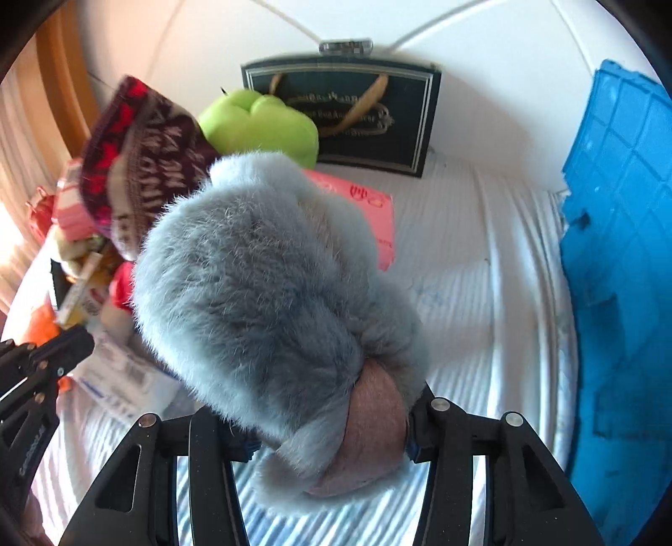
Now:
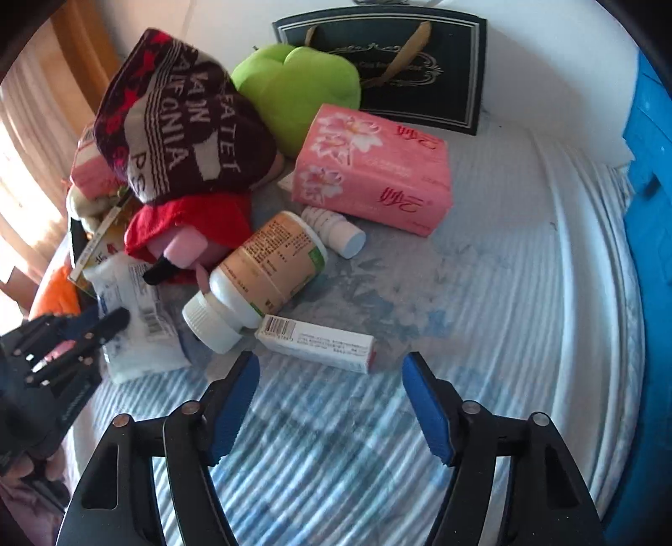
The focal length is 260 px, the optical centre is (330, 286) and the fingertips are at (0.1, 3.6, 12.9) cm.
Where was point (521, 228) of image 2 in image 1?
[458, 266]
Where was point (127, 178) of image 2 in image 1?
[112, 237]
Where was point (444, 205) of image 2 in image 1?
[386, 257]
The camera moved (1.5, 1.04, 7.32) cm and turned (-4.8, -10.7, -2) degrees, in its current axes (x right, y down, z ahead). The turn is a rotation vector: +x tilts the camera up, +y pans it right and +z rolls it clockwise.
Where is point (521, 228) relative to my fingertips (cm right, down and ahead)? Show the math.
In image 1: (458, 266)
Lens distortion: too large to triangulate
Depth by eye ≈ 19.1 cm
Right of the camera ≈ 17.9 cm
Down from the camera ≈ -5.5 cm
From the fingertips = (right, down, depth) − fingertips = (17.9, -5.5, 19.1) − (0.1, 3.6, 12.9) = (17.8, -9.1, 6.2) cm
Is that point where the fingertips would close? no
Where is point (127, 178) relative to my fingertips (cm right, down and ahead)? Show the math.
In image 1: (112, 237)
Lens distortion: too large to triangulate
Depth by eye ≈ 13.8 cm
Right of the camera ≈ -15.4 cm
Down from the camera ≈ -8.2 cm
From the fingertips = (right, down, depth) − fingertips = (-15.4, -8.2, 13.8) − (0.1, 3.6, 12.9) = (-15.5, -11.8, 0.9) cm
Is that point where the fingertips would close? no
